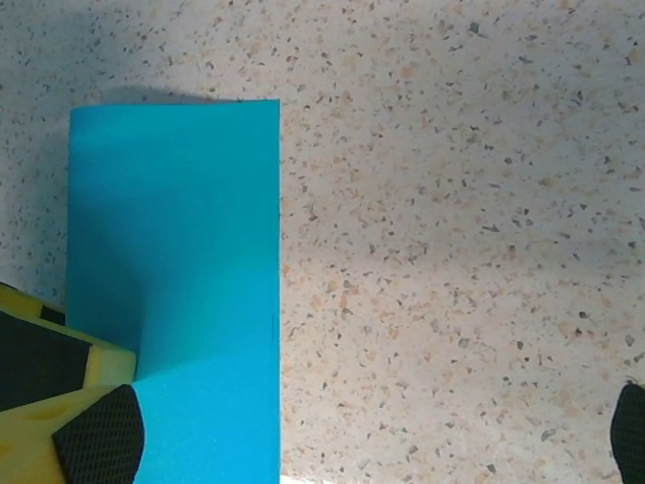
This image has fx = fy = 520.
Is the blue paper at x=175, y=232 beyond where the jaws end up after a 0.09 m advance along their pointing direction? yes
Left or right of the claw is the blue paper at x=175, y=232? left
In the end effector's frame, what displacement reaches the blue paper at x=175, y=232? left 0.083 m, down 0.030 m, forward 0.125 m
